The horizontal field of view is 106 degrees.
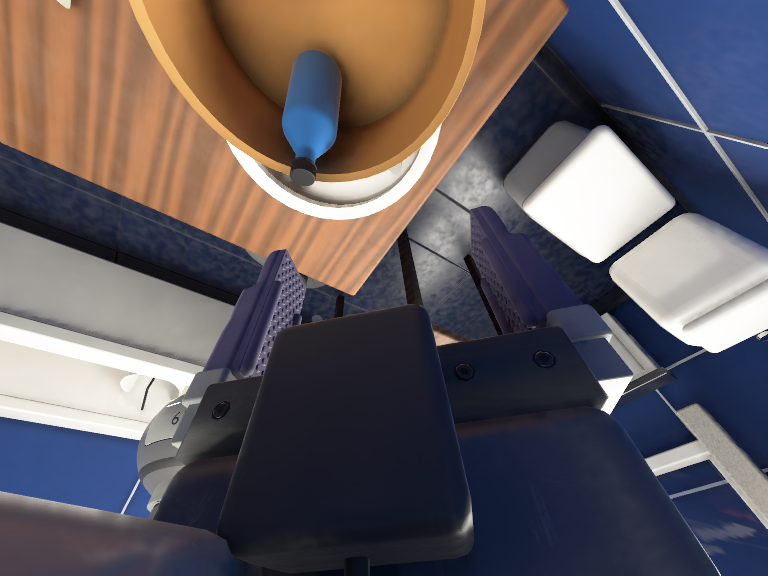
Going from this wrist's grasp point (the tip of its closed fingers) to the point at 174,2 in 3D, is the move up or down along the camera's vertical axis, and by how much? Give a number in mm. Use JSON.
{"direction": "up", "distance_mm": 276}

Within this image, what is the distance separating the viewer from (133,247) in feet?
5.21

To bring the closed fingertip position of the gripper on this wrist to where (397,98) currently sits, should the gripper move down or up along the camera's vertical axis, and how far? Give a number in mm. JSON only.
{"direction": "up", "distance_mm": 277}

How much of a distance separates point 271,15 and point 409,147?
255 millimetres

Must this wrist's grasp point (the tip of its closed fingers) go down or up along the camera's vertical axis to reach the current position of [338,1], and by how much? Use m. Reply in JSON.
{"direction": "up", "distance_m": 0.345}

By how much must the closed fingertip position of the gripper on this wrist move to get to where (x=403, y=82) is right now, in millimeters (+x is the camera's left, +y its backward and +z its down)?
(-31, -283, -290)

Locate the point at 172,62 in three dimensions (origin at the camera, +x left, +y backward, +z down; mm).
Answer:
(212, -293, -226)

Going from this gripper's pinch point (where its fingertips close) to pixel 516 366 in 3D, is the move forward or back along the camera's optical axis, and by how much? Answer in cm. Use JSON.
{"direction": "back", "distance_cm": 9.2}

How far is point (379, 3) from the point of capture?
37.4 centimetres

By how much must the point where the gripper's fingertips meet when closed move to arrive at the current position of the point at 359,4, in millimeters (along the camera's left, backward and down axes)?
(30, -217, -344)

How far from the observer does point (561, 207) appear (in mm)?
1008

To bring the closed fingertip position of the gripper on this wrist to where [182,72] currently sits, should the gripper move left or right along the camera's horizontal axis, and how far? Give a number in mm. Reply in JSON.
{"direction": "left", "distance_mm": 209}

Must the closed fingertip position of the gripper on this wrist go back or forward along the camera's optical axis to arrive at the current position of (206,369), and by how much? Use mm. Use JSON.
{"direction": "back", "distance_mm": 58}

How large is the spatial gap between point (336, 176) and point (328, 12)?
210 millimetres

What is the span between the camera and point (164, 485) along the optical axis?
1.726 ft

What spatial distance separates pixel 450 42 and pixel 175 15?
0.30 metres

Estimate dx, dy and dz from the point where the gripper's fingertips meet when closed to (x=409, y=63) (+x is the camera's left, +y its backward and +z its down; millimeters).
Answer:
(-38, -266, -305)

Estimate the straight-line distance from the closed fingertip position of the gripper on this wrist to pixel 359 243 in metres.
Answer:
0.56

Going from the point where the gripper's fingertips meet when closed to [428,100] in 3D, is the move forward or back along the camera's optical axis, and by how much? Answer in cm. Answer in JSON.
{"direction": "forward", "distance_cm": 22.0}

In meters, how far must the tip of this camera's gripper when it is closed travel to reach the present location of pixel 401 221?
0.54
